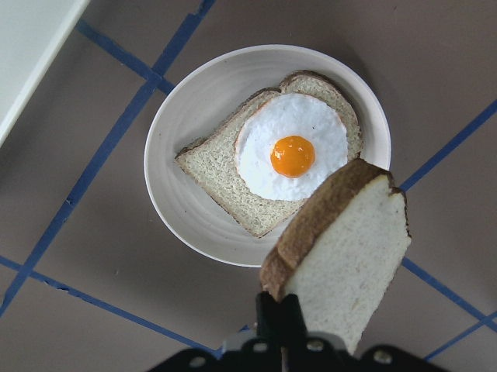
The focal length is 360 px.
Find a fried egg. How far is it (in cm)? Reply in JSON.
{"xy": [290, 145], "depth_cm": 27.5}
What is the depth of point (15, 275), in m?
0.356
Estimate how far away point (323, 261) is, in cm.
15.7
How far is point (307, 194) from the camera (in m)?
0.305
